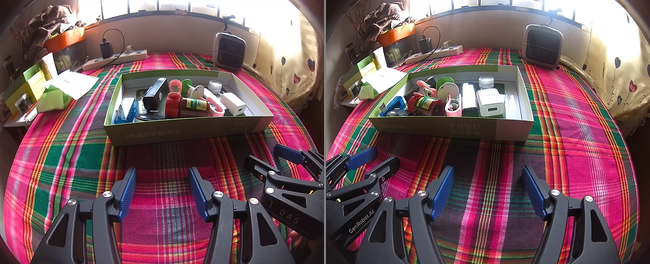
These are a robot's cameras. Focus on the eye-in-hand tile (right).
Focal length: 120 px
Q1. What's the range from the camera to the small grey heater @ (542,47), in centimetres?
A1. 26.4 cm.

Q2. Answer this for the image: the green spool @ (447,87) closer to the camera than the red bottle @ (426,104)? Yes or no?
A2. No.

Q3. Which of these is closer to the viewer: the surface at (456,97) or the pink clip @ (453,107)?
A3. The pink clip @ (453,107).

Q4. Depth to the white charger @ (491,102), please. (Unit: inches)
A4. 6.2 in.

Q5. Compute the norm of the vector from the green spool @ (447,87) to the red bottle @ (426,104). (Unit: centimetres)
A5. 4.8 cm.

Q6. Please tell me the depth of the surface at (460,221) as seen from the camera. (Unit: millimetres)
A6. 93 mm.

